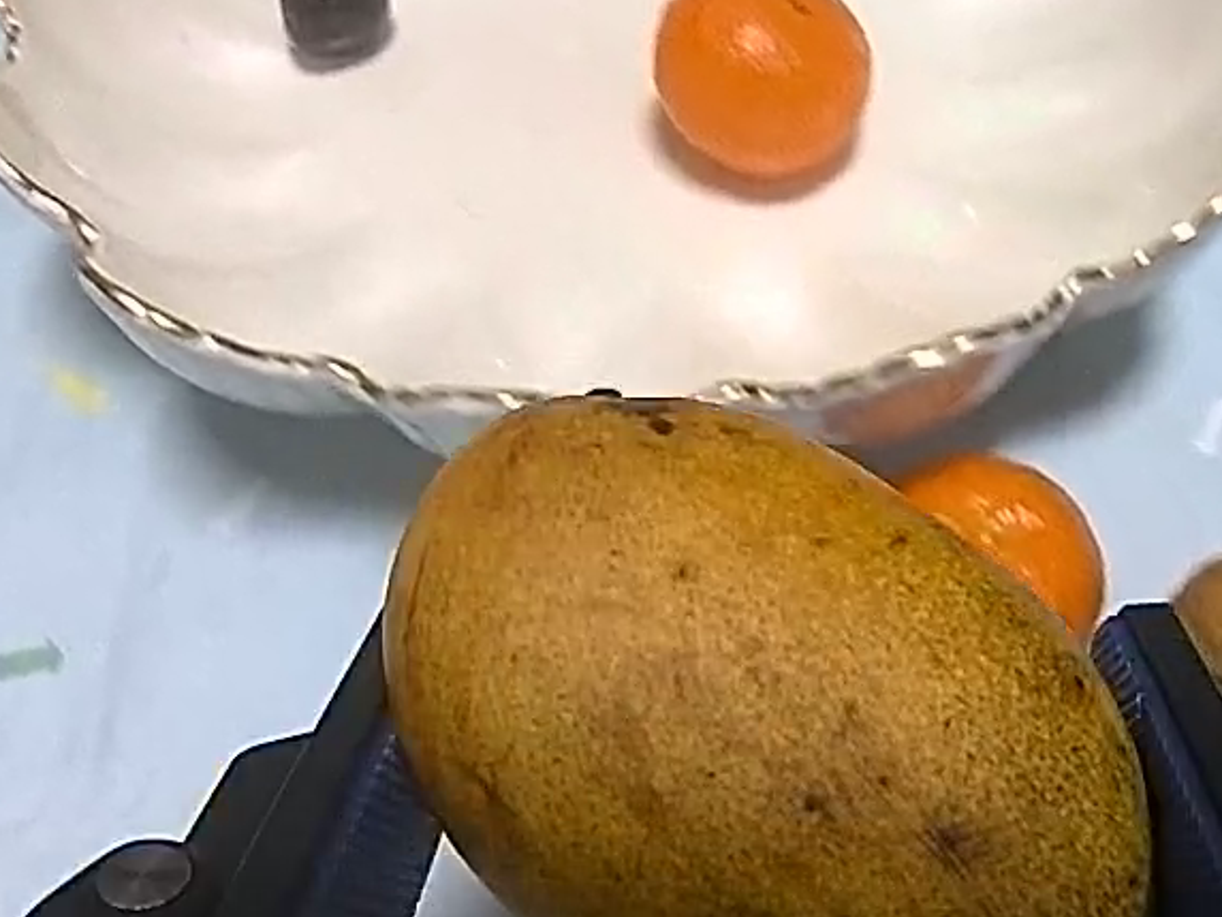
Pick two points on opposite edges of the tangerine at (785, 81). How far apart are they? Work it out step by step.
Real span ≈ 4.6 cm
Opposite edges: (652, 81), (872, 81)
Span in pixels = 872 − 652 = 220 px
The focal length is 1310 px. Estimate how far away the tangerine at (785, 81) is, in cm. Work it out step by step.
Distance from the camera = focal length × real span / span in pixels = 1310 × 4.6 / 220 = 27.4 cm
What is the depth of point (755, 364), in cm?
25.3
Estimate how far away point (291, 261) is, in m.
0.259
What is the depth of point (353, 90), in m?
0.301
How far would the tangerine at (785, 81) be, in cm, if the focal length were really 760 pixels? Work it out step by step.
Distance from the camera = focal length × real span / span in pixels = 760 × 4.6 / 220 = 15.9 cm
